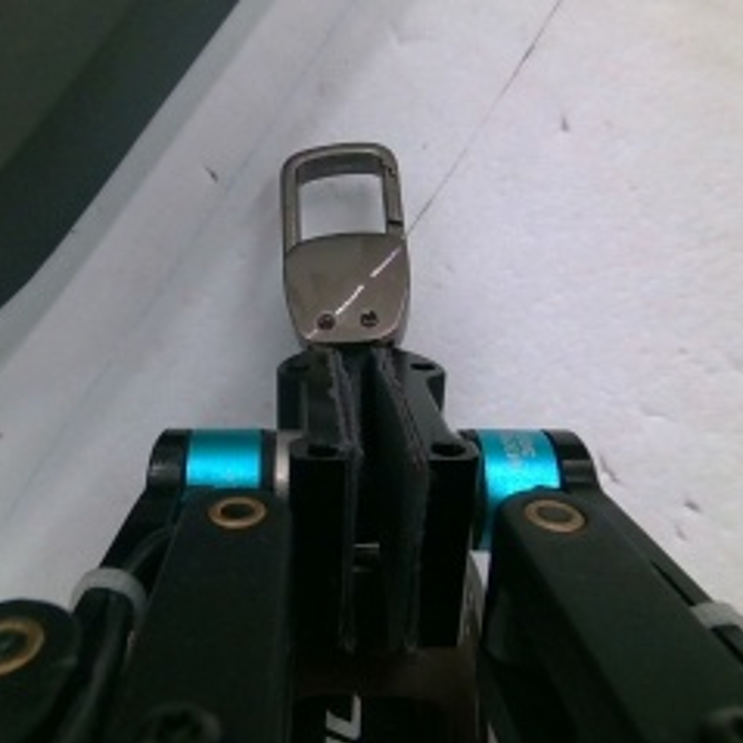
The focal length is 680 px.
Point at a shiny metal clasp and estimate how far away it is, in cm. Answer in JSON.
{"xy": [346, 268], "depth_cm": 9.7}
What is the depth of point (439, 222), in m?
0.133
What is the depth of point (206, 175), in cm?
13.5
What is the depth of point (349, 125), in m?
0.136
